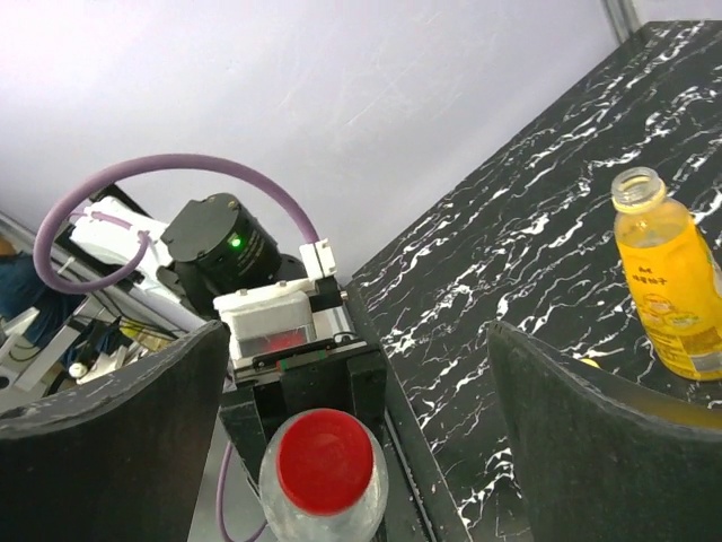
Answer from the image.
If the wrist camera were aimed at the red cap at (324,463), which way should it pan to aim at the orange juice bottle at (672,273), right or left? Format: JSON

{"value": "right"}

Suppose a depth sensor read the orange juice bottle at (672,273) as exactly as far away as the red cap at (324,463), and the reading for the red cap at (324,463) was accurate. Was the reading for the orange juice bottle at (672,273) too low or too high? Format: JSON

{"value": "too low"}

